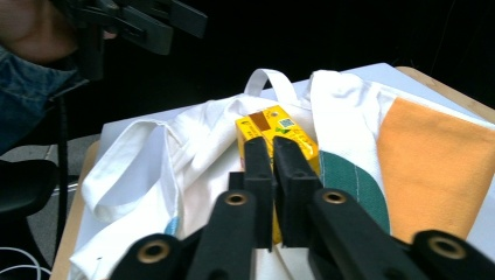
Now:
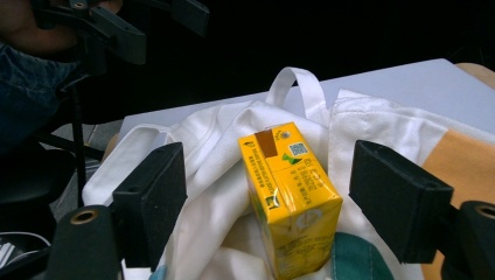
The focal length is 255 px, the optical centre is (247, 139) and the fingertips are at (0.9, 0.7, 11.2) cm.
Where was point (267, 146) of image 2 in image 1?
[261, 123]
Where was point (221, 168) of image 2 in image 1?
[216, 152]
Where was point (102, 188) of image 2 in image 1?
[102, 181]
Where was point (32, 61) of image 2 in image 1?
[34, 68]
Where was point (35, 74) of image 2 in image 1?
[35, 81]
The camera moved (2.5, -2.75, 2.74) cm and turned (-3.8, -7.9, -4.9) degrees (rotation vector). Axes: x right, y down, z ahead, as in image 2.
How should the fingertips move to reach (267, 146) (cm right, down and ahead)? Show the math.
Same point in image 1: (261, 123)
Lens distortion: small
Without the rotation = (261, 123) rotated by (3.8, 7.9, 4.9) degrees = (299, 108)
Parallax in y = 108 - 146 = -38 px
Pixels from centre = 108 - 139 = -31 px
Depth = (focal length * move down - pixels from centre * move ahead) / parallax = (255 * (-2.75) - (-31) * 2.74) / (-38) = (-701.25 - (-84.94)) / (-38) = -616.31 / (-38) = 16.2 cm
Right of the camera = (x - centre x) * depth / focal length = (267 - 247) * 16.2 / 255 = 1.3 cm
Down from the camera = (y - centre y) * depth / focal length = (146 - 139) * 16.2 / 255 = 0.4 cm
From the fingertips = (right, down, depth) - fingertips = (1.3, 0.4, 16.2) - (0.9, 0.7, 11.2) = (0.4, -0.3, 5.0) cm
Between the fingers? no
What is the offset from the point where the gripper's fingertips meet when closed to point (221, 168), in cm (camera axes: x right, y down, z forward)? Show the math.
Same point in image 1: (216, 152)
Lens distortion: small
Without the rotation = (216, 152) rotated by (3.8, 7.9, 4.9) degrees = (251, 134)
Parallax in y = 134 - 168 = -34 px
Pixels from centre = 134 - 139 = -5 px
Depth = (focal length * move down - pixels from centre * move ahead) / parallax = (255 * (-2.75) - (-5) * 2.74) / (-34) = (-701.25 - (-13.7)) / (-34) = -687.55 / (-34) = 20.2 cm
Right of the camera = (x - centre x) * depth / focal length = (221 - 247) * 20.2 / 255 = -2.1 cm
Down from the camera = (y - centre y) * depth / focal length = (168 - 139) * 20.2 / 255 = 2.3 cm
From the fingertips = (right, down, depth) - fingertips = (-2.1, 2.3, 20.2) - (0.9, 0.7, 11.2) = (-3.0, 1.6, 9.0) cm
Between the fingers? no
